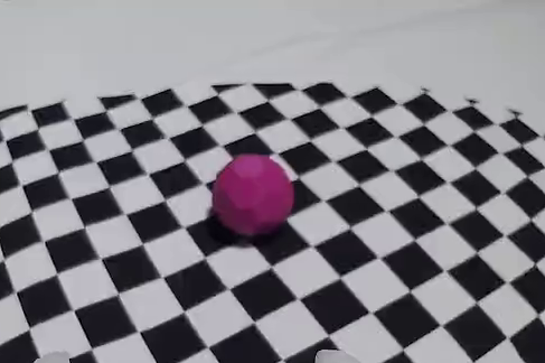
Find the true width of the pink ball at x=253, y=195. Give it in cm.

3.4

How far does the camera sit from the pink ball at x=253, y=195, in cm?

24.0

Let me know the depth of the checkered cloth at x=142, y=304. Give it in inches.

9.5

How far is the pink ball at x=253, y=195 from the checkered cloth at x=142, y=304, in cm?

6.1

